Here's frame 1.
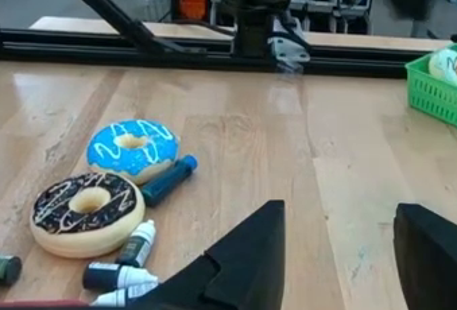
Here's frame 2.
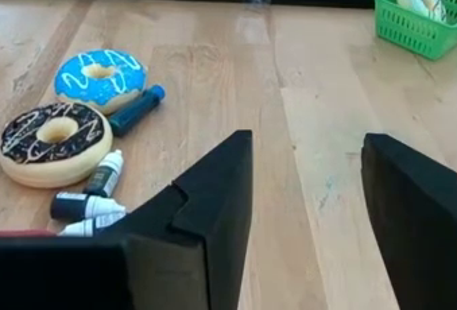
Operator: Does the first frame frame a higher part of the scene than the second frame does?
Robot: yes
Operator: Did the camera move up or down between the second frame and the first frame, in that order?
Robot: up
